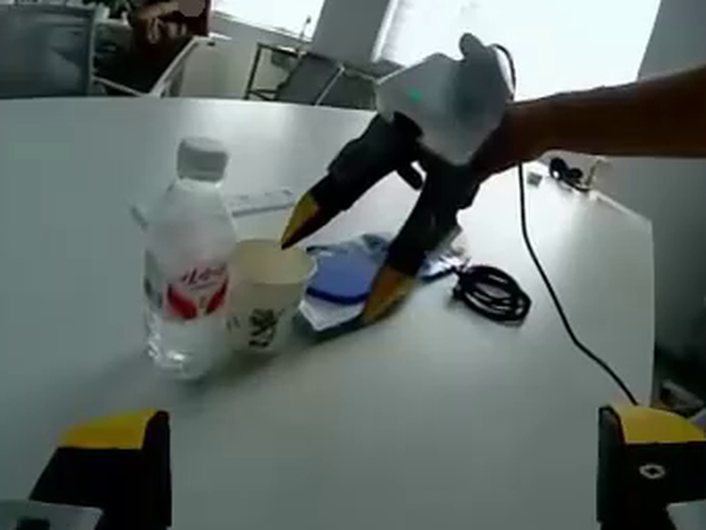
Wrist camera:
[request] I need to know: is the surface at (452, 224) nearer the camera than the surface at (495, 237) is?
[reply] Yep.
[request] depth from camera for the surface at (702, 166)
I need it in meters. Round it.
[reply] 1.72
[request] Between the surface at (609, 243) and the surface at (510, 338), which is nearer the lens?
[reply] surface at (510, 338)
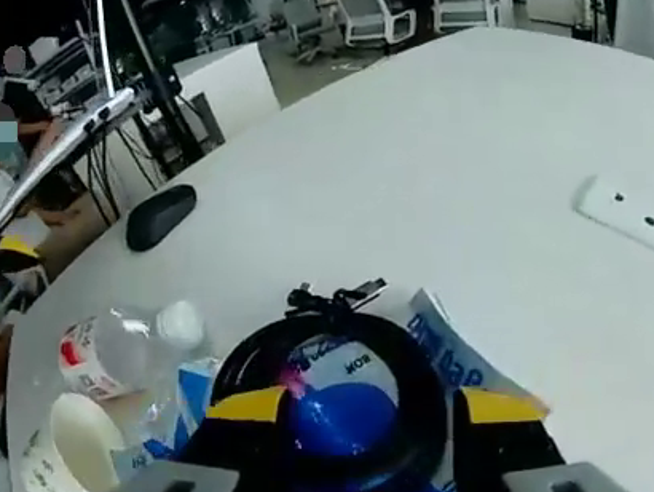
[request] I need to know: is the surface at (431, 5) nearer the camera than the surface at (519, 119) is?
[reply] Nope.
[request] depth from camera for the surface at (506, 294)
I need it in meters. Round it.
[reply] 0.17
[request] Between the surface at (133, 336) and the surface at (372, 15), which is nearer the lens?
[reply] surface at (133, 336)
